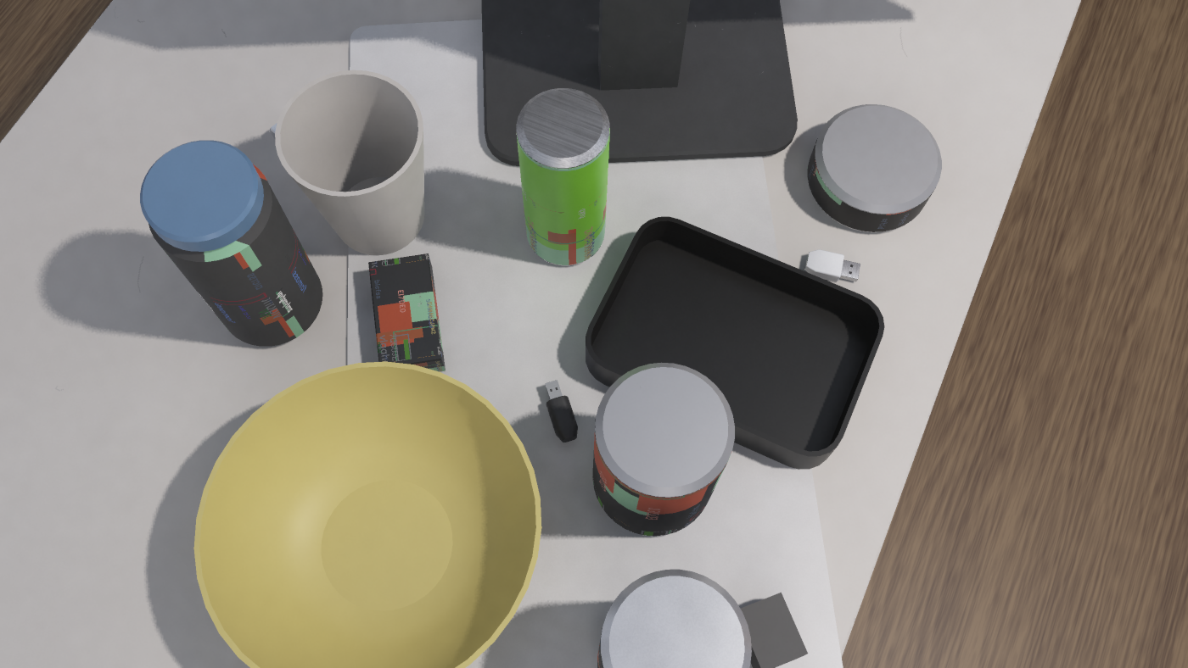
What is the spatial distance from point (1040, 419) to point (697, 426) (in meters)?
0.973

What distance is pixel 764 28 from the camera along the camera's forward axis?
0.779 meters

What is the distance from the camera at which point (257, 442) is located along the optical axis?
618 millimetres

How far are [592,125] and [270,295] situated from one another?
21.4 cm

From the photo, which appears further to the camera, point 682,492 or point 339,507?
point 339,507

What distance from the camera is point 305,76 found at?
77.2 cm

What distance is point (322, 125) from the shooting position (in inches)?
26.45

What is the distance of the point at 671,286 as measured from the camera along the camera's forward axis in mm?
709

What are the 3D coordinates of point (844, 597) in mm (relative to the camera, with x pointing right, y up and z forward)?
(150, -158, 639)

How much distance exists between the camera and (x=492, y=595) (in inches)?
23.90

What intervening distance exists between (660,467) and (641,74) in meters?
0.313

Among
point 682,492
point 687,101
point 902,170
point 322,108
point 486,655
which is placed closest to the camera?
point 682,492

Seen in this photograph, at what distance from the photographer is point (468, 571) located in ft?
2.073

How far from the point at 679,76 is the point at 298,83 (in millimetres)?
274

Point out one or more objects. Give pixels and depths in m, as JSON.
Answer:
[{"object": "bowl", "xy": [368, 524], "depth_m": 0.646}, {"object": "can", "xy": [873, 168], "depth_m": 0.710}]

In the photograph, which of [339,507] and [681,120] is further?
[681,120]

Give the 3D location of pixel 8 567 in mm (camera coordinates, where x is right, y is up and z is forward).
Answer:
(-350, -140, 639)

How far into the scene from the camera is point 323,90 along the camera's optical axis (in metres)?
0.652
